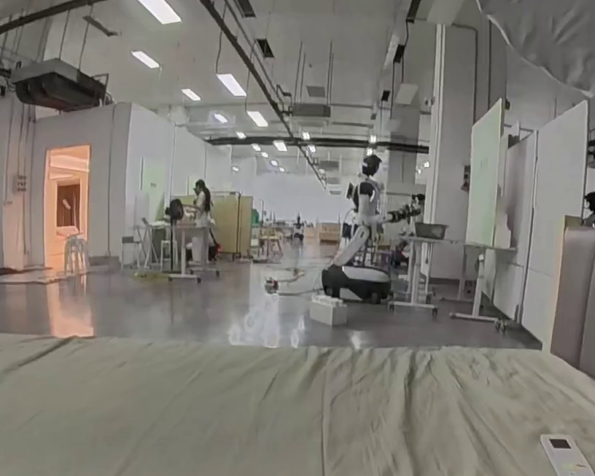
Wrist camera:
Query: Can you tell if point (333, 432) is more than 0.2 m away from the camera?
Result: Yes
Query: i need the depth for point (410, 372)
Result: 0.80 m
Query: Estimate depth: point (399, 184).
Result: 7.04 m
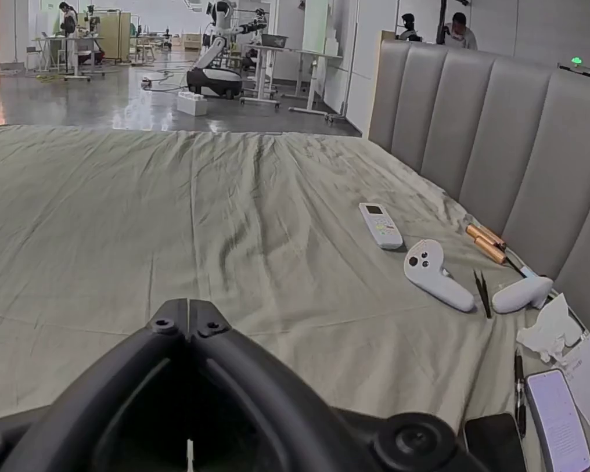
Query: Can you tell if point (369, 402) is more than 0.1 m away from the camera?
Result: Yes
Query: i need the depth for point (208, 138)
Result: 0.90 m
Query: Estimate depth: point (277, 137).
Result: 1.01 m
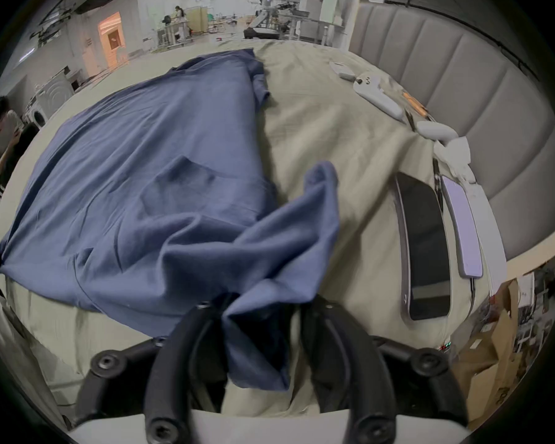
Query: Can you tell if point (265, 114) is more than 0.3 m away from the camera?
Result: No
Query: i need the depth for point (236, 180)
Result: 0.15 m
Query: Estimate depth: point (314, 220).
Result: 0.12 m
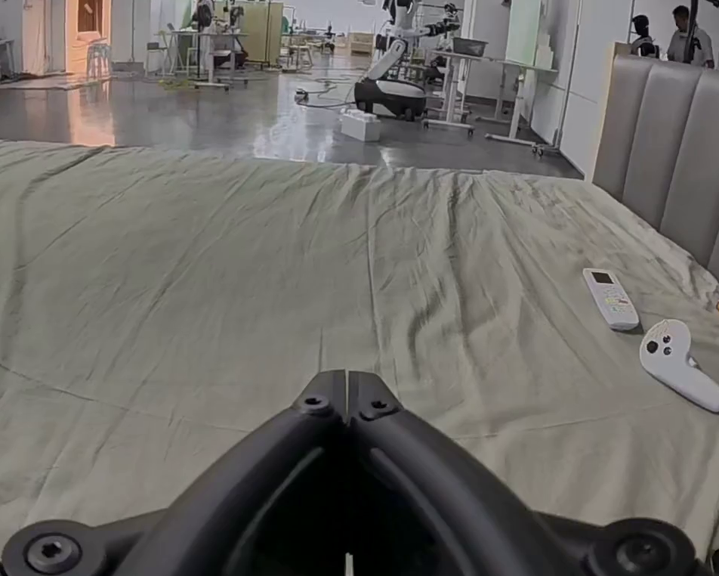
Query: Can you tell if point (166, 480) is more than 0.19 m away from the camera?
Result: Yes
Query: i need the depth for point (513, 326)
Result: 0.50 m
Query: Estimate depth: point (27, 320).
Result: 0.40 m
